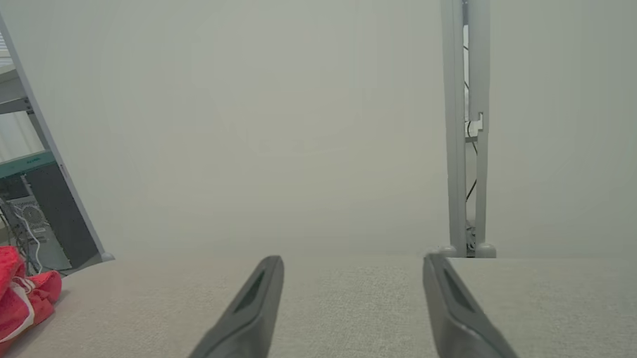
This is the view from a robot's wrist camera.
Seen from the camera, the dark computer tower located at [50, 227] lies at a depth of 135.1 cm.
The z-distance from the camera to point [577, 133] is 55.0 cm.
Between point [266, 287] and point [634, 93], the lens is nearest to point [266, 287].
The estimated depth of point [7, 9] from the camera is 81.0 cm.
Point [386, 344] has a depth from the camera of 26.4 cm.
